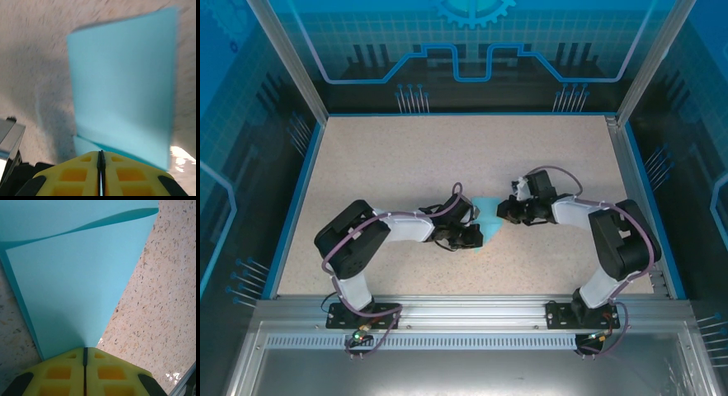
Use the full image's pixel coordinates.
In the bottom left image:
Q1. What about the paper seen at (74, 289), within 20 millimetres of the jaw tips? Answer in JSON.
A1. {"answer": false}

Q2. What about the metal rail seen at (191, 370), within 130 millimetres of the jaw tips? Answer in JSON.
A2. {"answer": false}

